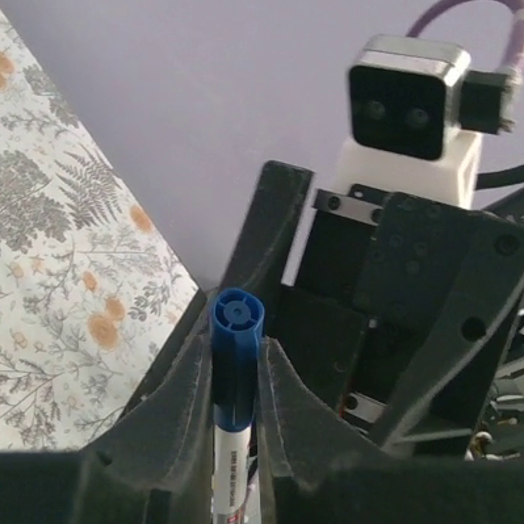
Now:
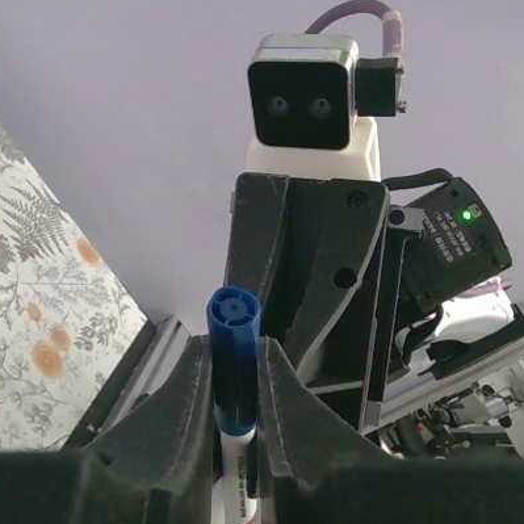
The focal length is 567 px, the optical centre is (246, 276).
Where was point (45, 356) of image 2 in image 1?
[101, 326]
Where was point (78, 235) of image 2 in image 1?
[131, 202]
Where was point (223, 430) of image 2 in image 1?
moved
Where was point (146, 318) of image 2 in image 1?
[197, 287]
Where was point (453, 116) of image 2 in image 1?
out of view
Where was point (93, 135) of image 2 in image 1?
[147, 99]
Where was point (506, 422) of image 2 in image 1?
out of view
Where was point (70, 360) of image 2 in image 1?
[124, 330]
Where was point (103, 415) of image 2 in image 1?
[156, 386]
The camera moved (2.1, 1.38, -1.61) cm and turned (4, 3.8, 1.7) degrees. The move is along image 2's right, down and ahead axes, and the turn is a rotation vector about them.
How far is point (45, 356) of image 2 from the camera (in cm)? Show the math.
In image 1: (101, 326)
Lens distortion: small
With the camera's turn undone = (101, 326) rotated by (-4, -3.8, -1.7) degrees = (61, 373)
Disparity in y = 373 - 356 = 17 px
Pixels from centre = 373 - 276 = 97 px
Depth = (focal length * move down - pixels from centre * move ahead) / disparity = (567 * 1.38 - 97 * (-1.61)) / 17 = (782.46 - (-156.17)) / 17 = 938.63 / 17 = 55.2 cm
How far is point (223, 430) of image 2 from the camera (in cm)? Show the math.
In image 1: it moved, so can't triangulate
Depth by eye: about 14.3 cm
